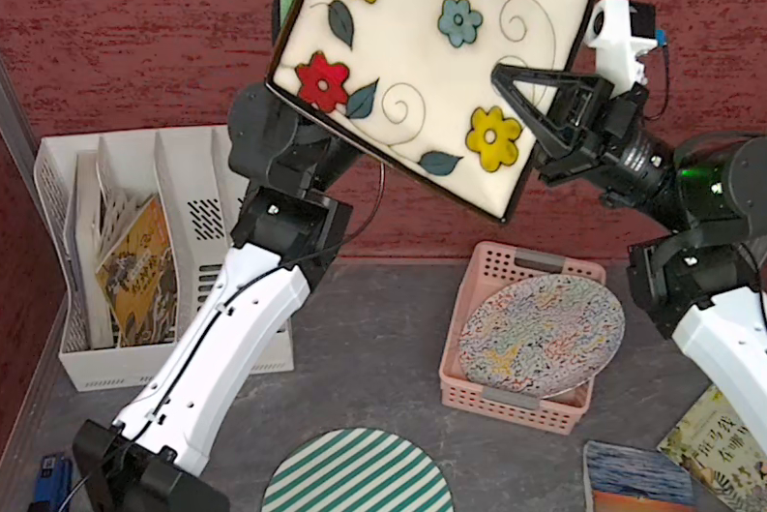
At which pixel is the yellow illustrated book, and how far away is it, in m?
(136, 283), 0.998 m
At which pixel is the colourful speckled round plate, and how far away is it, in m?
(535, 335), 1.074 m
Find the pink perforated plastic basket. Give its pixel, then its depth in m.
(492, 266), 1.174 m
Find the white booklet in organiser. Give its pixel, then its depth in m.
(89, 218), 0.947 m
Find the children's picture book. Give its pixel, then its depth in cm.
(696, 443), 100.1 cm
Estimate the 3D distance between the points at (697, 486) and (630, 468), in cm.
9.2
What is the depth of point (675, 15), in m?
0.921
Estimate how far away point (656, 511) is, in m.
0.939
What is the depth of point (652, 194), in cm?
54.9
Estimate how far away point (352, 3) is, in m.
0.467
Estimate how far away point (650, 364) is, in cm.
110.9
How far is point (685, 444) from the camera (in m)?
0.999
